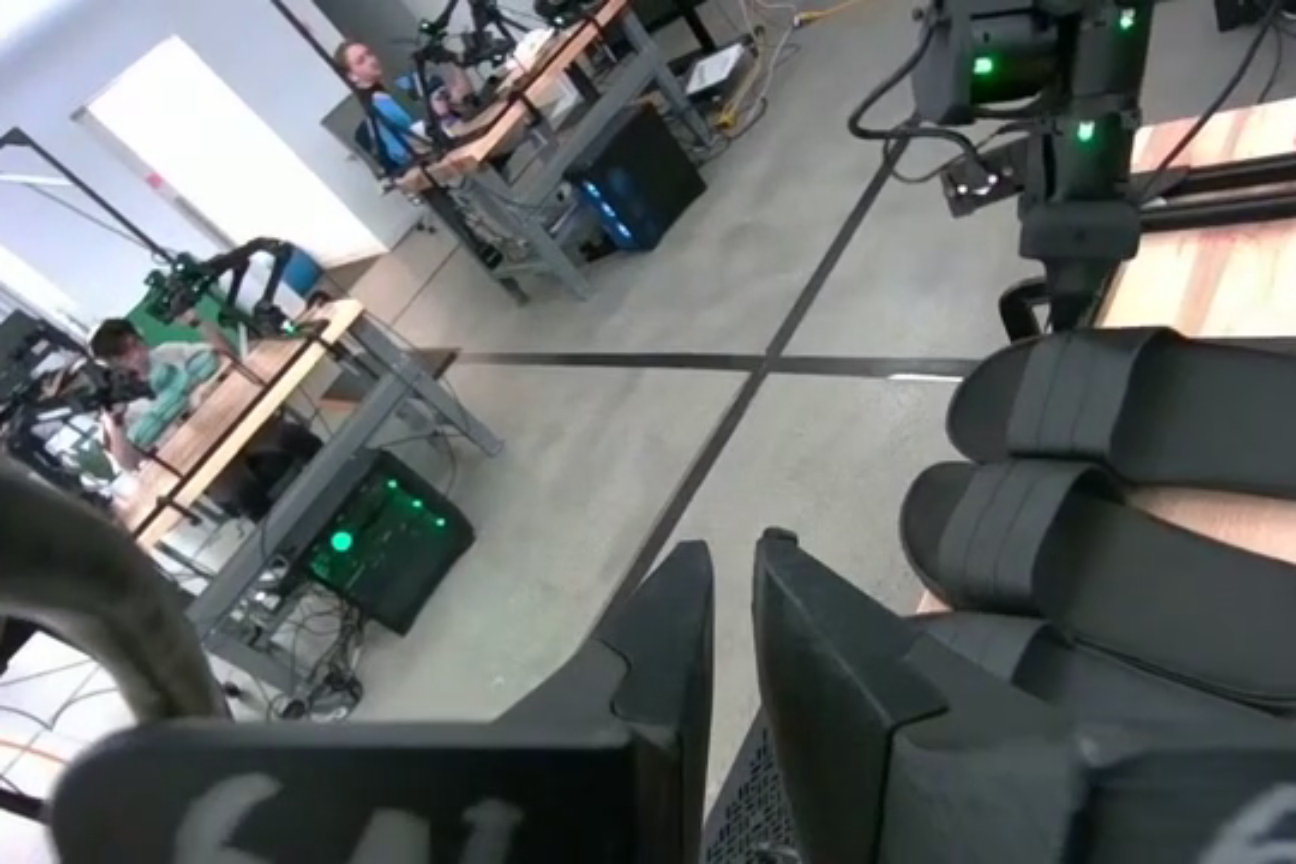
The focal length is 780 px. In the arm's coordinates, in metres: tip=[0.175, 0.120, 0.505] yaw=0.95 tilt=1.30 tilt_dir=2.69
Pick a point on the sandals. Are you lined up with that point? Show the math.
Sandals: at (1191, 481)
Where the gripper would land, going straight down: below the image
Gap right in the image ≈ 0.140 m
Gap up in the image ≈ 0.263 m
Image right, in the arm's axes = (cos(yaw), sin(yaw)) = (cos(0.95), sin(0.95)) = (0.582, 0.813)
Image up, in the arm's axes = (-sin(yaw), cos(yaw)) = (-0.813, 0.582)
Move = gap right × image right + gap up × image up = 0.140 × (0.582, 0.813) + 0.263 × (-0.813, 0.582) = (-0.132, 0.267) m
Target = tip + move = (0.175, 0.120) + (-0.132, 0.267) = (0.043, 0.387) m
Distance to move = √((-0.132)² + 0.267²) = 0.298 m
Lined up (within 0.02 m)? 0.298 ≥ 0.02, so no
